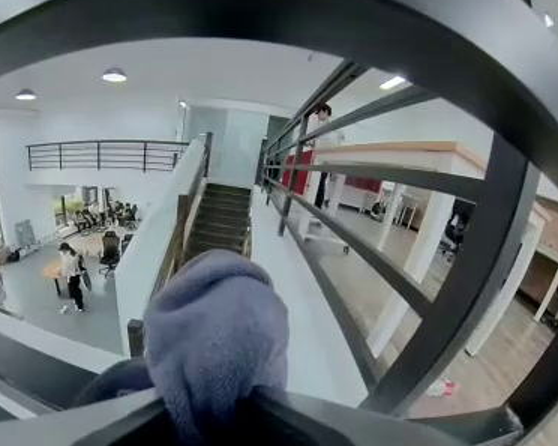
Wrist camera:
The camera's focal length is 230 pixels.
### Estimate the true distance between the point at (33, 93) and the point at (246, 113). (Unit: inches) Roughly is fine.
247 inches

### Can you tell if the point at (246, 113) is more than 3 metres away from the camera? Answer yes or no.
Yes

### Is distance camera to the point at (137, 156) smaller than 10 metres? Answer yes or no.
Yes

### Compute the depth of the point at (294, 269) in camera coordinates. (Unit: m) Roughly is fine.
1.18 metres

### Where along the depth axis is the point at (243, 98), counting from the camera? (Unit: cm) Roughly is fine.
559 centimetres

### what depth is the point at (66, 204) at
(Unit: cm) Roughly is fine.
720 centimetres

